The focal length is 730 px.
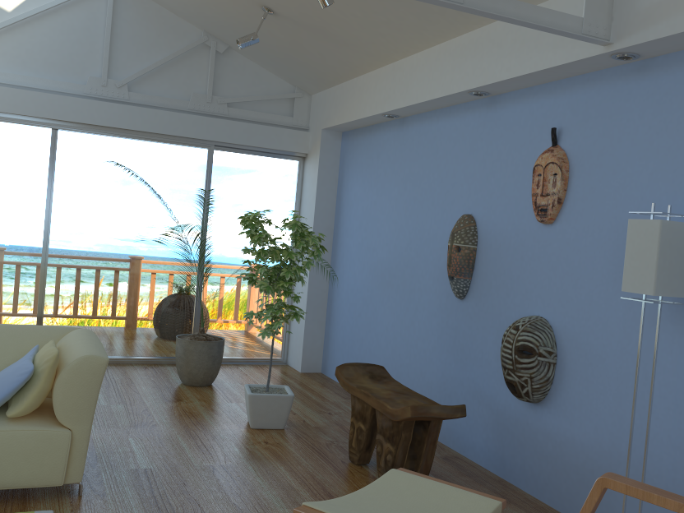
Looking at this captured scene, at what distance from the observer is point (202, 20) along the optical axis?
6225 millimetres

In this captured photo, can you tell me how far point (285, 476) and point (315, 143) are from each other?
3.59 metres

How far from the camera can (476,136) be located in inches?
179

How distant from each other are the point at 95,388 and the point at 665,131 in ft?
9.09

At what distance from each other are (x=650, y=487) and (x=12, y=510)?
2532mm

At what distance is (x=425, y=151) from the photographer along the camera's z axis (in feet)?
16.9

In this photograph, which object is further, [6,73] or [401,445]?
[6,73]

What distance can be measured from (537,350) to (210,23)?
4.08 meters

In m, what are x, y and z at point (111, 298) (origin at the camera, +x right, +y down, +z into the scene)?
(-1.97, 0.36, 6.30)

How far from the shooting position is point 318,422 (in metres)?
4.95

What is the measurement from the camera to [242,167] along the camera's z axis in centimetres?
671

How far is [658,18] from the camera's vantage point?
2.96m

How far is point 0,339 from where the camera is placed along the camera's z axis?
149 inches

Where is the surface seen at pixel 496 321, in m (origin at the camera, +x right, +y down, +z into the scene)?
(0.90, 0.38, 4.21)

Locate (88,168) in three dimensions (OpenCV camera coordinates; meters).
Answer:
(-2.12, -0.74, 6.17)

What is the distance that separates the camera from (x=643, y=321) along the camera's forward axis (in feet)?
9.58

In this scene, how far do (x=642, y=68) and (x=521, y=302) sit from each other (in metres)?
1.38

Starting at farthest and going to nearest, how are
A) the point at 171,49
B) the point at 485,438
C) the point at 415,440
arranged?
1. the point at 171,49
2. the point at 485,438
3. the point at 415,440

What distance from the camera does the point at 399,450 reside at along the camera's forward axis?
3692mm

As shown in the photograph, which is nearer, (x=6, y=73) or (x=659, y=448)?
(x=659, y=448)

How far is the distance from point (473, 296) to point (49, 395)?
2.44 metres

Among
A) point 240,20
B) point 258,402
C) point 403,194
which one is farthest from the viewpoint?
point 240,20

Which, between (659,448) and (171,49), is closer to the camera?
(659,448)
